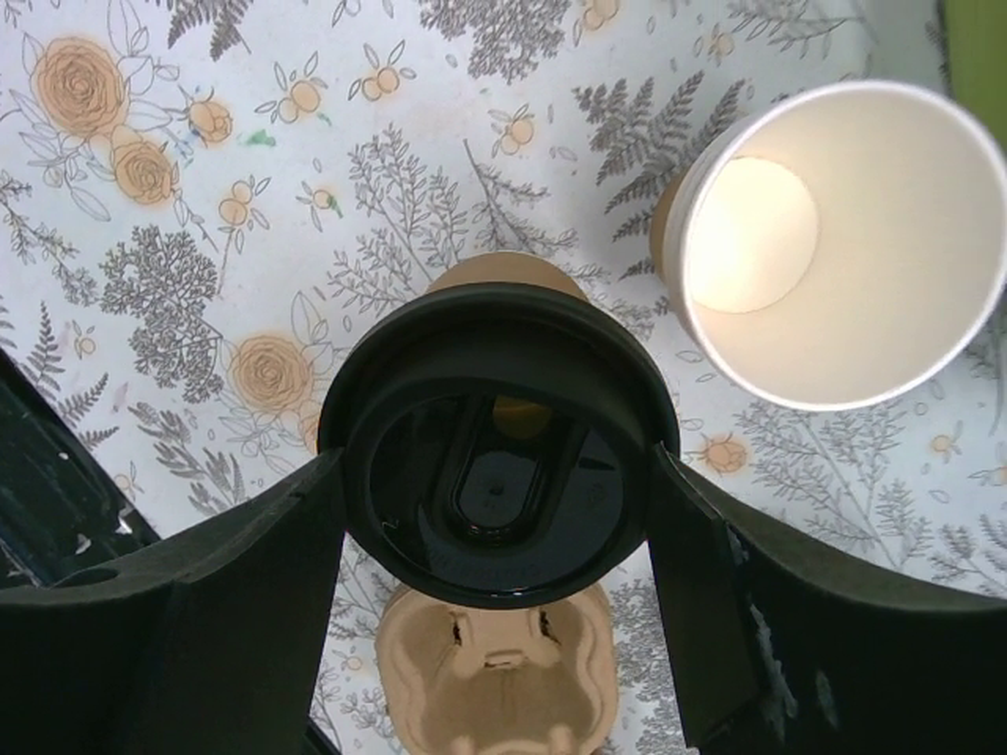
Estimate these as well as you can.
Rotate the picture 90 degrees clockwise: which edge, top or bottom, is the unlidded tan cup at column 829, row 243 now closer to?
bottom
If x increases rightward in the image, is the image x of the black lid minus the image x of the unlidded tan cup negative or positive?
negative
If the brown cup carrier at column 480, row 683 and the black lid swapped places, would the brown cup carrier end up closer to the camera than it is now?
yes
